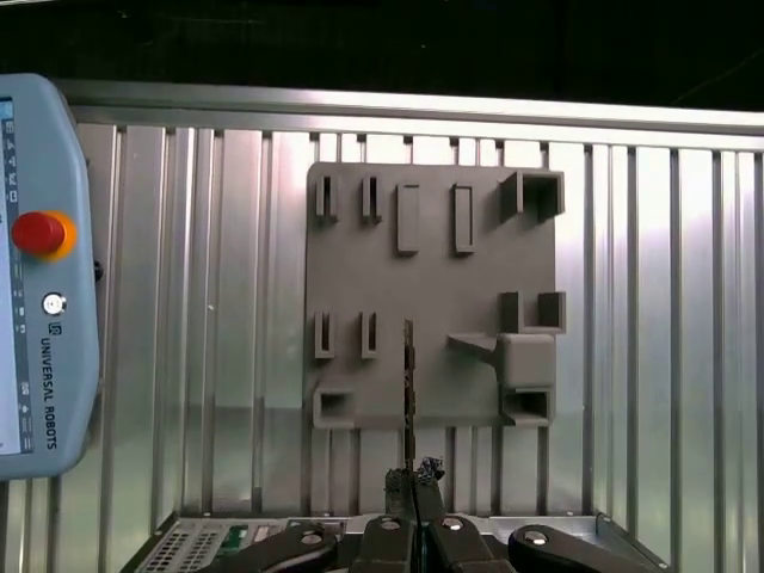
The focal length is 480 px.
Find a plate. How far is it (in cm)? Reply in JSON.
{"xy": [430, 275], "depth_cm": 38.9}
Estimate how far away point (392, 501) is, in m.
0.150
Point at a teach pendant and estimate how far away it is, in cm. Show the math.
Pixel: (36, 275)
Edges: (49, 81), (49, 475)
Size in pixels = 475 − 81 = 394 px
Real size ≈ 28.7 cm
Distance from the camera = focal length × real size ÷ size in pixels = 480 × 28.7 ÷ 394 = 35.0 cm
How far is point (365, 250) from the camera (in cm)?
38.7
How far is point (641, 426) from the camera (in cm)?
40.3
